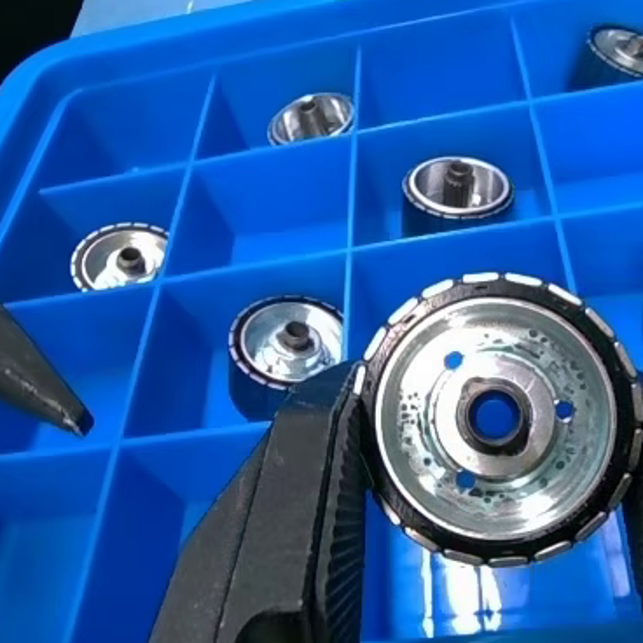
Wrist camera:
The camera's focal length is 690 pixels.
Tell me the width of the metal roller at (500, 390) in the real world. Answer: 36 mm
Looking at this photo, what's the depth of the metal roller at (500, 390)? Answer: 96 mm
